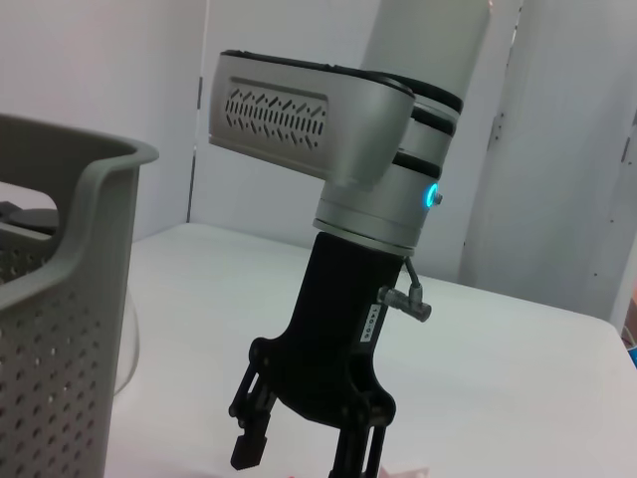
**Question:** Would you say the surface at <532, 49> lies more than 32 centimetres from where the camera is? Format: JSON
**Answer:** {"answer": true}

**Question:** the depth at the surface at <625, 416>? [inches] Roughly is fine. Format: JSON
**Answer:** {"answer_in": 20}

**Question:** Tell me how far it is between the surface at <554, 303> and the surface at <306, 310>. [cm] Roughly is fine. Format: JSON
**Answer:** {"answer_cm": 64}

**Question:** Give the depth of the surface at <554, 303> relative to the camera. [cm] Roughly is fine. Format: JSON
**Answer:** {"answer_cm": 83}

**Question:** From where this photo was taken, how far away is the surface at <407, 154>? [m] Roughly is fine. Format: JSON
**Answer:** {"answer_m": 0.26}

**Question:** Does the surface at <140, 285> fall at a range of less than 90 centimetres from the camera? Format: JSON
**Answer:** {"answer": true}

